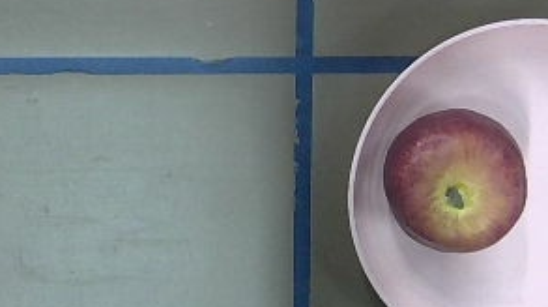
Find the distance between the apple and the camera.
437 millimetres
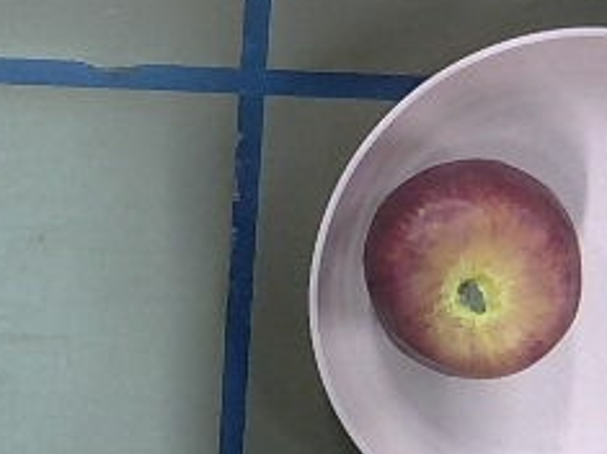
Find the distance between the apple and the camera.
395 millimetres
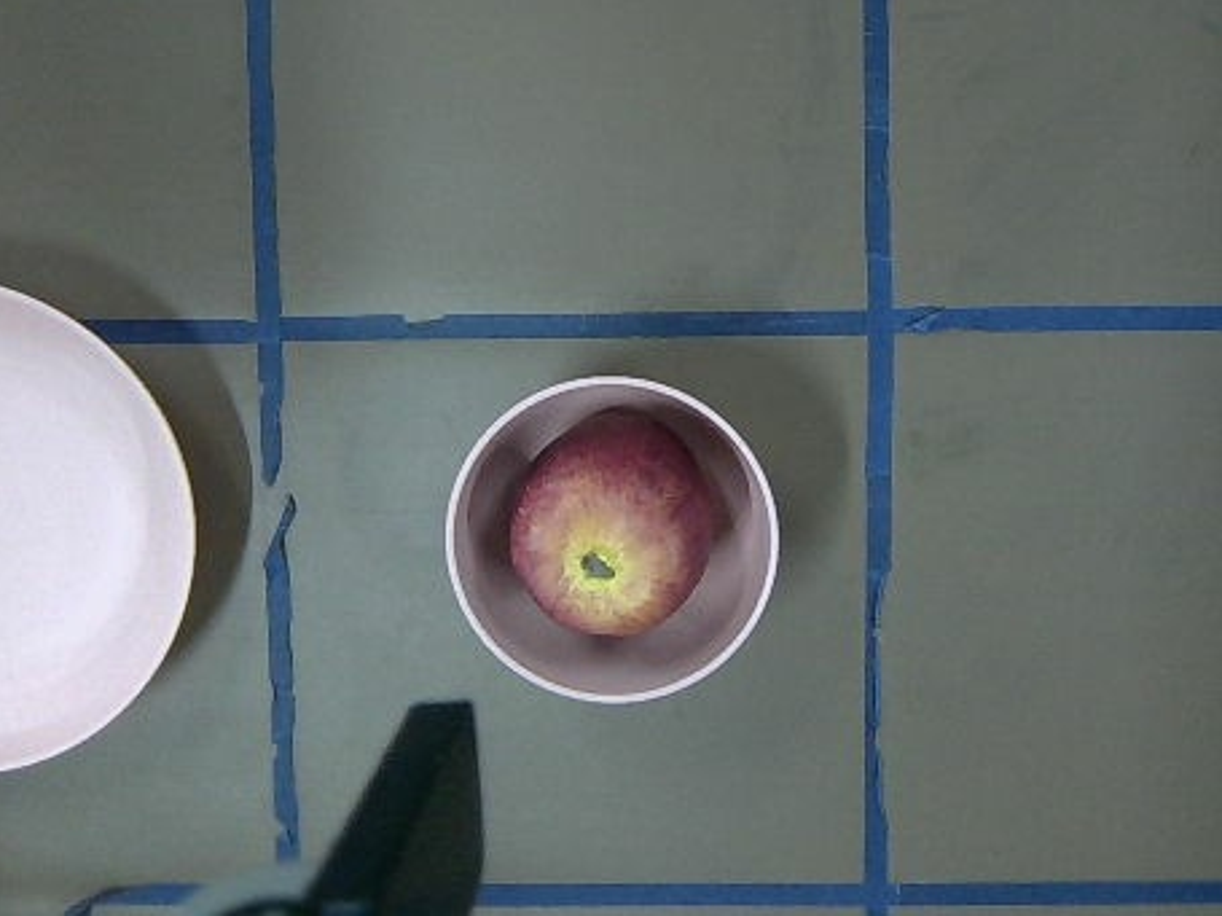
Find the distance between the plate at (44, 527) and the camera.
498 millimetres
